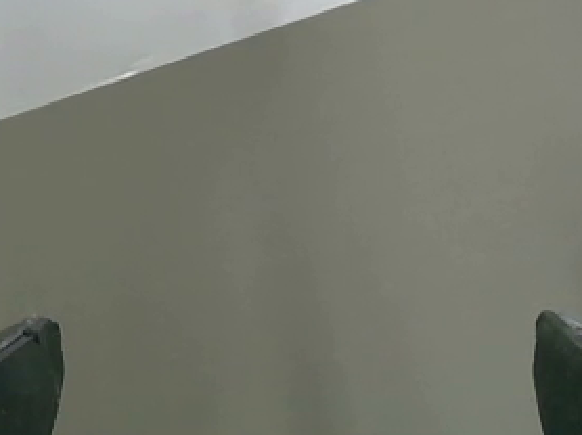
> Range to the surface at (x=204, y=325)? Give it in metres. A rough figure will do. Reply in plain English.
The distance between the lens and the surface at (x=204, y=325) is 0.42 m.
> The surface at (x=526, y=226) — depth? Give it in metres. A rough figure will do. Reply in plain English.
Looking through the camera, the surface at (x=526, y=226) is about 0.38 m away.
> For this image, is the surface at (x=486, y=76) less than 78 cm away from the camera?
yep
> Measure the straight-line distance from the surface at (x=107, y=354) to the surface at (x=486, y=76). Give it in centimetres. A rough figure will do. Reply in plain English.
Straight-line distance, the surface at (x=107, y=354) to the surface at (x=486, y=76): 25 cm.
